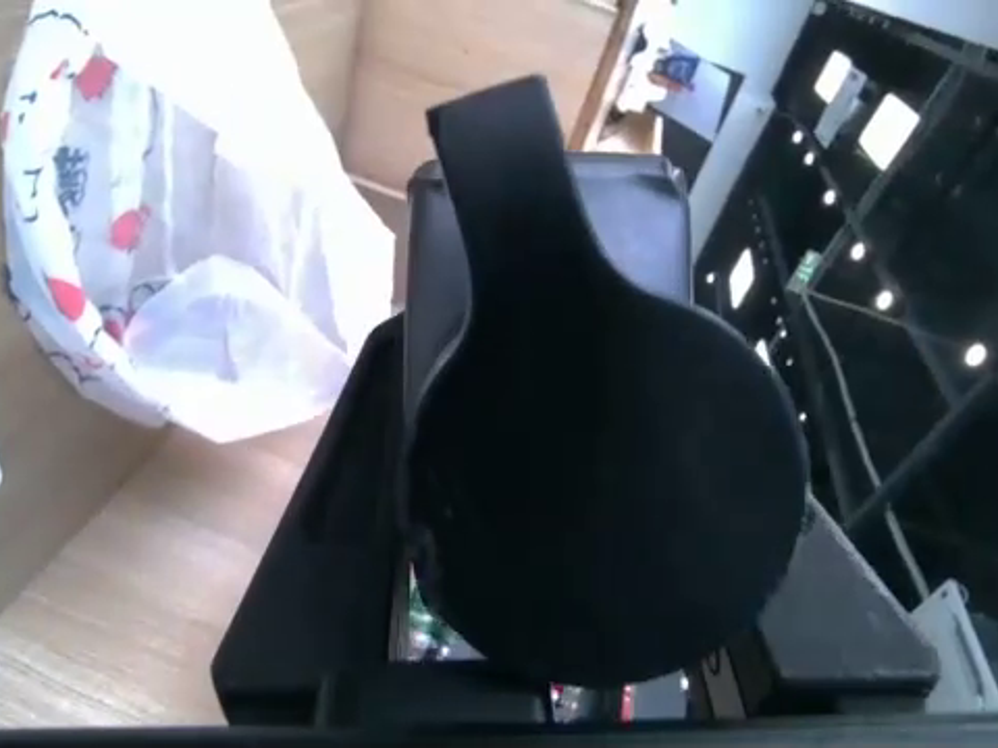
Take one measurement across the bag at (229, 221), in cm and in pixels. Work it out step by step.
Real size ≈ 21.9 cm
Opposite edges: (7, 221), (379, 221)
Apparent size = 379 − 7 = 372 px
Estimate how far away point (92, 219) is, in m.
0.422
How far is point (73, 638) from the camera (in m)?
0.458
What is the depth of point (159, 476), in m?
0.575
